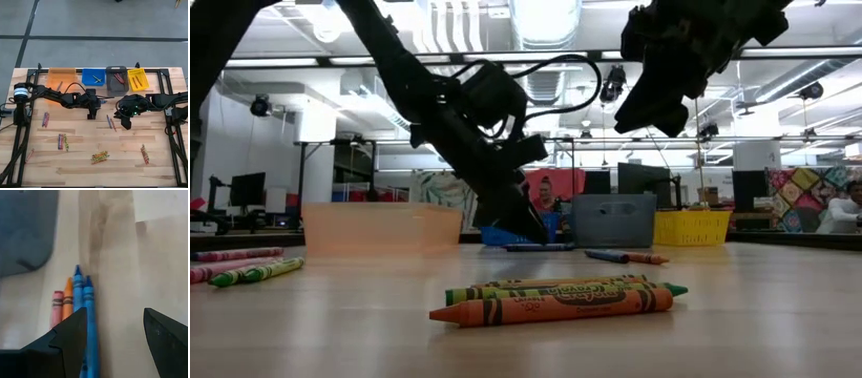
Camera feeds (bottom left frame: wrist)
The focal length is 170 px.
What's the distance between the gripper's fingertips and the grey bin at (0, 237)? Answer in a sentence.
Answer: The Euclidean distance from the gripper fingertips to the grey bin at (0, 237) is 9.8 cm.
